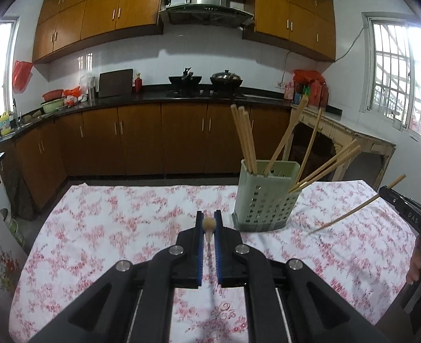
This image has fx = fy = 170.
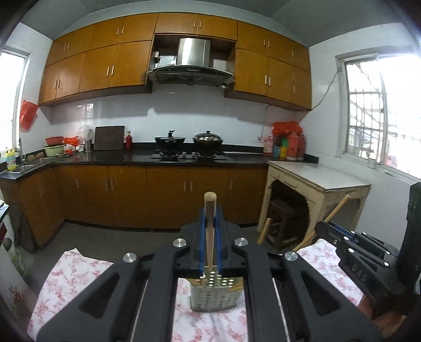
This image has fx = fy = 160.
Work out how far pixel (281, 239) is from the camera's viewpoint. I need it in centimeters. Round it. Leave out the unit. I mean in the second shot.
131
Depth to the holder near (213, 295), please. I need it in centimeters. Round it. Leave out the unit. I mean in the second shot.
28
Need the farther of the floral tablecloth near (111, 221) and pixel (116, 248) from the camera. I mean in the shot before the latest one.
floral tablecloth near (111, 221)
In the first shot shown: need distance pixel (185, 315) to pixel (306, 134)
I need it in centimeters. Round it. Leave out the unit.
182
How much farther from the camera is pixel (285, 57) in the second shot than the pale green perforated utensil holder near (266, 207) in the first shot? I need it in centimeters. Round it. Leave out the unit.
115
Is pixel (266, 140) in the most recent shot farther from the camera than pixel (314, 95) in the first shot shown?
Yes
